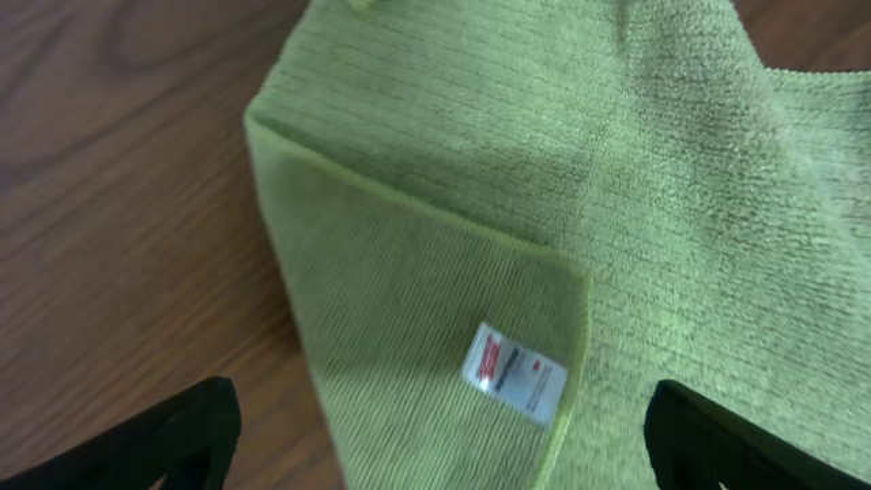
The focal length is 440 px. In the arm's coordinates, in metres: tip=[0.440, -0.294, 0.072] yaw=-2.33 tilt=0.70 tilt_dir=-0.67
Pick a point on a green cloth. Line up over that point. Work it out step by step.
Green cloth: at (549, 169)
Where the gripper would land: (449, 382)
Error right in the picture ≈ 0.042 m
Error up in the picture ≈ 0.085 m
Picture right, in the arm's axes = (cos(yaw), sin(yaw)) = (cos(-2.33), sin(-2.33)) = (-0.688, -0.725)
Picture up, in the arm's axes = (-sin(yaw), cos(yaw)) = (0.725, -0.688)
Move = error right · picture right + error up · picture up = 0.042 · (-0.688, -0.725) + 0.085 · (0.725, -0.688) = (0.033, -0.089) m
Target = tip + move = (0.440, -0.294) + (0.033, -0.089) = (0.473, -0.383) m
Length of the move = √(0.033² + (-0.089)²) = 0.095 m
Already lined up (within 0.02 m)? 0.095 ≥ 0.02, so no
